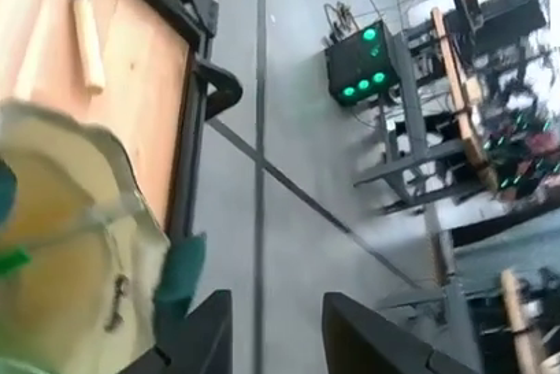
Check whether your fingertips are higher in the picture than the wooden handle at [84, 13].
no
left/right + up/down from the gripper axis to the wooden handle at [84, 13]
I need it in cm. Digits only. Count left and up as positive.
(+15.2, +10.5)
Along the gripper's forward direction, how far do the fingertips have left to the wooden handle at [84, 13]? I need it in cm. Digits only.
34.1
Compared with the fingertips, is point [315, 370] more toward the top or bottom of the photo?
bottom
